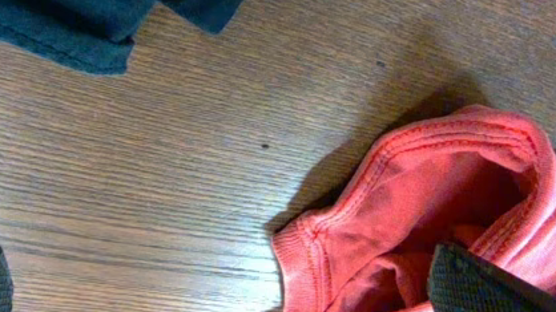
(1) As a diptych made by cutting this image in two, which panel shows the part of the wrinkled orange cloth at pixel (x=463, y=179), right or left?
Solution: right
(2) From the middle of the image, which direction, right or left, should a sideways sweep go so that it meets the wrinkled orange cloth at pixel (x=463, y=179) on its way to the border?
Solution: right
